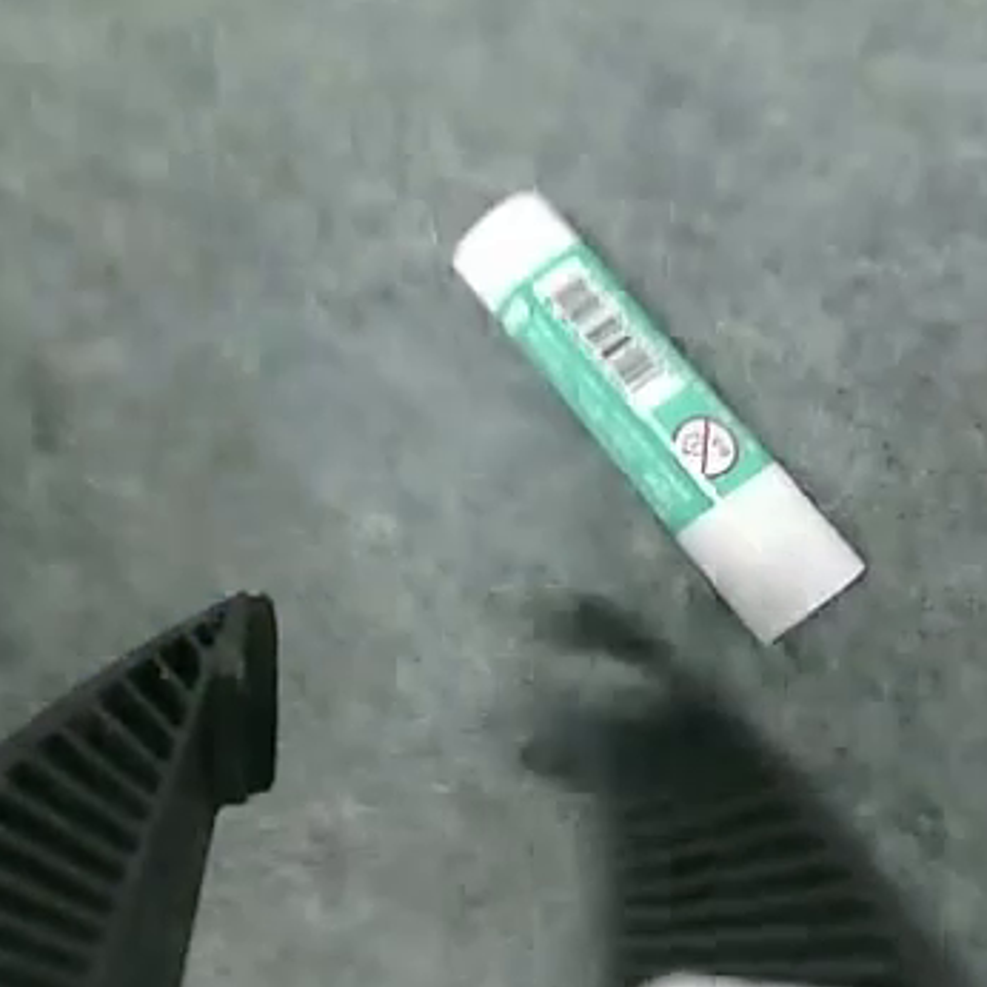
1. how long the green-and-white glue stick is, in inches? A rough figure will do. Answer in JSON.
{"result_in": 3}
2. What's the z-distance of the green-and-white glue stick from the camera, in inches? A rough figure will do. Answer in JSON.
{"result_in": 8}
